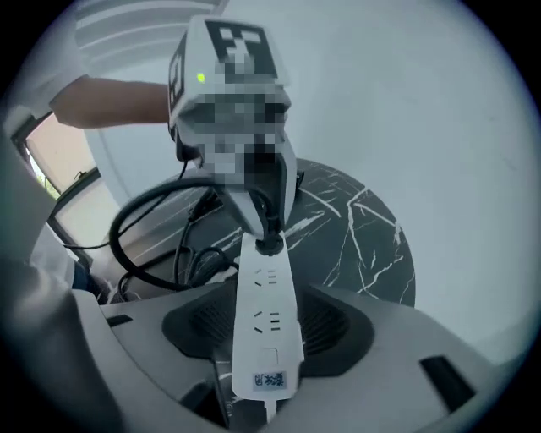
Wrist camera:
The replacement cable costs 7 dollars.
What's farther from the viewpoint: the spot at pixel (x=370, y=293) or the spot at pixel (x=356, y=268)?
the spot at pixel (x=356, y=268)
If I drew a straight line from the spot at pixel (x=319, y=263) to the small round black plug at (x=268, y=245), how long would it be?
80 mm
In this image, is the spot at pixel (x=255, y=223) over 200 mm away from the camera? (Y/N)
N
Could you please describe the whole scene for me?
A wrist or hand-held gripper camera looks down at a dark, white-veined round surface, where the gripper's jaws sit on either side of a white strip with sockets. Another device, with a black-and-white marker on it, is holding a black plug at the far end of the strip. A person's arm and some black cables are visible on the left.
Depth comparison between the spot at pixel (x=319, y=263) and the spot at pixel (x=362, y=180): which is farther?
the spot at pixel (x=362, y=180)
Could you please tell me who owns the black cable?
I can't tell from the photo who owns the black cable.
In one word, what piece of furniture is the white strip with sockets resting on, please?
Table
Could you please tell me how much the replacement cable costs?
7 dollars
